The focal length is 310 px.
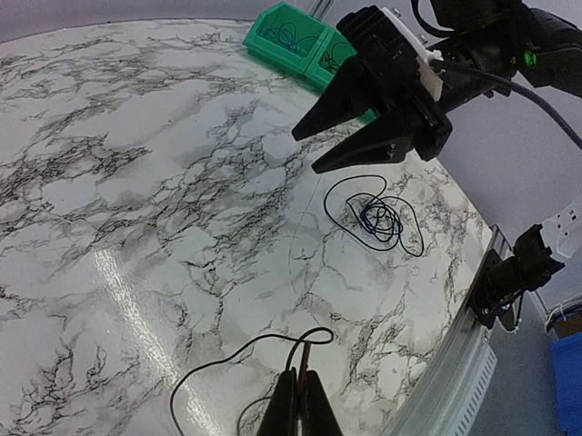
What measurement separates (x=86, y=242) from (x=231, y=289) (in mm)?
138

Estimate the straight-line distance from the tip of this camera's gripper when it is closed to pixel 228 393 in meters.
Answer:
0.161

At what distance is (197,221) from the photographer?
28.8 centimetres

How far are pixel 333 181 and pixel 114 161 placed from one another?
27.5cm

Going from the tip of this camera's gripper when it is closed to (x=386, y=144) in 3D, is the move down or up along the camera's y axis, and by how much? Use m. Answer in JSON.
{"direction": "up", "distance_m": 0.109}

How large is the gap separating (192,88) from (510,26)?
0.382 metres

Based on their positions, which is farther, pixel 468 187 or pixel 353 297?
pixel 468 187

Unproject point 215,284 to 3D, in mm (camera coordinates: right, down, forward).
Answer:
(-73, 54, 264)

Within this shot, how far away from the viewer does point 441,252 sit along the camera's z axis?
1.477 feet

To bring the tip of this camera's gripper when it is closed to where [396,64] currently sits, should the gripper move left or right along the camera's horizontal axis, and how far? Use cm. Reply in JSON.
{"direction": "right", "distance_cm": 5.0}

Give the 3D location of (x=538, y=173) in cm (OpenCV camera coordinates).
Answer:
(53.1, -11.0, 52.4)

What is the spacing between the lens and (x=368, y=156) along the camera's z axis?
0.236 m

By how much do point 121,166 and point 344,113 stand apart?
0.224m

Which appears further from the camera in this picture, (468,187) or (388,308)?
(468,187)

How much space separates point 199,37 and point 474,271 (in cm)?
64.1

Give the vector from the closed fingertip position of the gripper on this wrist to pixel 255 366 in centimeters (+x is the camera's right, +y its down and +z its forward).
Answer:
(-3.7, 6.8, 14.8)

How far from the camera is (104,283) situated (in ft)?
0.708

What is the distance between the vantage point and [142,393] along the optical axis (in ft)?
0.616

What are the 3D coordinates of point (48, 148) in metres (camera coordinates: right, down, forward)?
(-0.258, -0.079, 0.241)

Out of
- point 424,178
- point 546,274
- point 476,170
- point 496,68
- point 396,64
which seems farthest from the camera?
point 476,170

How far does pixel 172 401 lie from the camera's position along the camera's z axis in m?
0.196

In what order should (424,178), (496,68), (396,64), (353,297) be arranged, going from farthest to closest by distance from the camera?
(424,178), (353,297), (496,68), (396,64)

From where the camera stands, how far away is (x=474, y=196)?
65.3 centimetres

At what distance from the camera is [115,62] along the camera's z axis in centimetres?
34.3

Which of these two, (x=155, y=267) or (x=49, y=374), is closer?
(x=49, y=374)

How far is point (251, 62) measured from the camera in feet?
1.591
